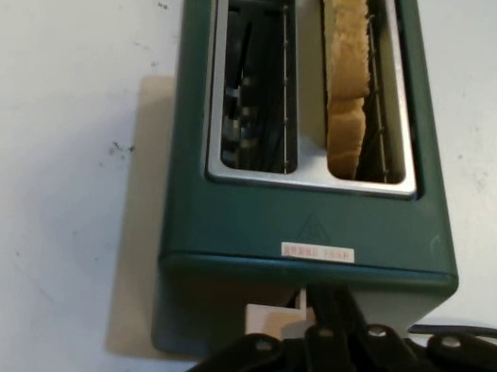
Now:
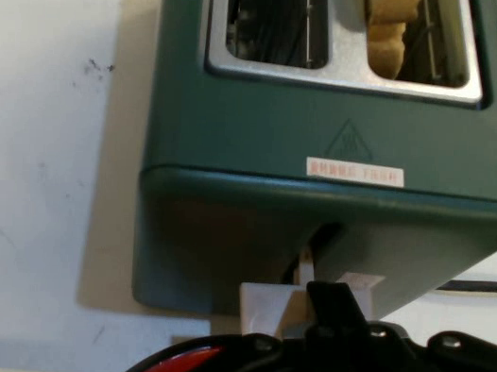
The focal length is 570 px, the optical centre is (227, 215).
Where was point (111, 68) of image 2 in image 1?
[131, 149]
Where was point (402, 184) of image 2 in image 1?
[352, 260]
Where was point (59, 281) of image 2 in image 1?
[90, 332]
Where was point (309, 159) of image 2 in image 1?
[283, 243]
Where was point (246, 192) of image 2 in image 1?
[237, 269]
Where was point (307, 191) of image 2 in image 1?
[282, 267]
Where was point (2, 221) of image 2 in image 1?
[43, 282]
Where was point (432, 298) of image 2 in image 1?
hidden
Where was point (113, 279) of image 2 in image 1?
[136, 330]
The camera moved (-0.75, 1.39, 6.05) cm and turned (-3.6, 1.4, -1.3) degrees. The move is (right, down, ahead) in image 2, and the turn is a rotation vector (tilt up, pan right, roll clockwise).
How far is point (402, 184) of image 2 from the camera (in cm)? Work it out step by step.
Match in image 1: (352, 260)
Lens distortion: small
Without the rotation = (352, 260) rotated by (3.6, -1.4, 1.3) degrees = (336, 227)
Disparity in x = 336 - 402 = -66 px
Pixels from centre = 336 - 227 = 109 px
Depth = (focal length * move right - pixels from centre * move ahead) / disparity = (570 * (-0.75) - 109 * 6.05) / (-66) = (-427.5 - 659.45) / (-66) = -1086.95 / (-66) = 16.5 cm
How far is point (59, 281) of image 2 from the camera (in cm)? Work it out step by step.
Match in image 1: (90, 332)
Lens distortion: small
Without the rotation = (90, 332) rotated by (3.6, -1.4, 1.3) degrees = (75, 292)
Disparity in x = 75 - 59 = 16 px
Pixels from centre = 75 - 227 = -152 px
Depth = (focal length * move right - pixels from centre * move ahead) / disparity = (570 * (-0.75) - (-152) * 6.05) / 16 = (-427.5 - (-919.6)) / 16 = 492.1 / 16 = 30.8 cm
